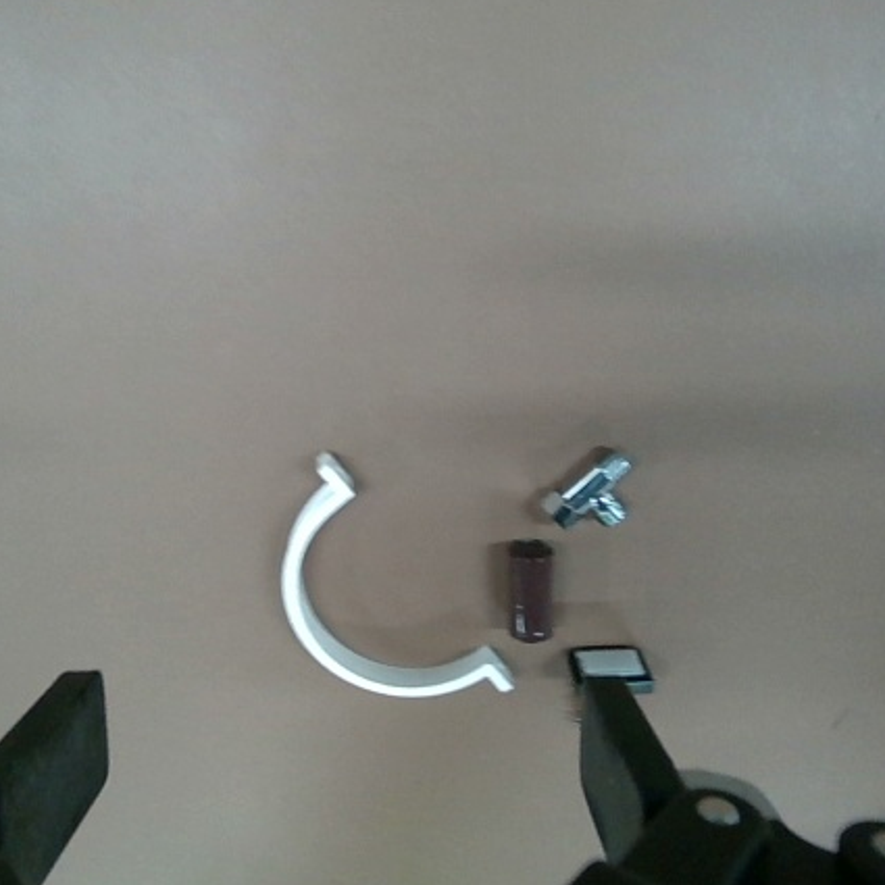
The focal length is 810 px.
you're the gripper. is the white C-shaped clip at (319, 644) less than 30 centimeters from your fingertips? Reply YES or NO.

NO.

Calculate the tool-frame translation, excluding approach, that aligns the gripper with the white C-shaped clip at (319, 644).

Left by 4.0 centimeters; down by 12.3 centimeters.

